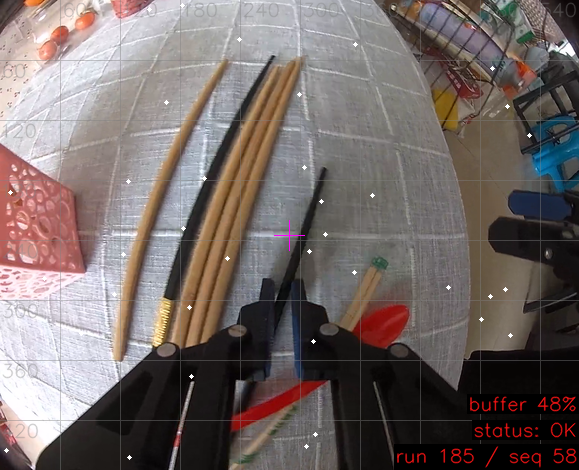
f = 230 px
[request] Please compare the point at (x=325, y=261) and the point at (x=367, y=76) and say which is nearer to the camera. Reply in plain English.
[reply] I'd say the point at (x=325, y=261).
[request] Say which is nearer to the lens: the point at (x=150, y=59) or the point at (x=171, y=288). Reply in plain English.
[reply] The point at (x=171, y=288) is closest.
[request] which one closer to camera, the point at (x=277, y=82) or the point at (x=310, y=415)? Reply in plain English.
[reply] Going with the point at (x=310, y=415).
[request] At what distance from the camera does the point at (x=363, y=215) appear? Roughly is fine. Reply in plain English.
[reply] Looks like 14 centimetres.
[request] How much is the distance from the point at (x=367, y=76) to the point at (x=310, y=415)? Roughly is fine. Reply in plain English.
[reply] Somewhere around 28 centimetres.
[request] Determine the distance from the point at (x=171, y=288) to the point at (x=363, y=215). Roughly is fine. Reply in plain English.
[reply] Roughly 12 centimetres in a straight line.
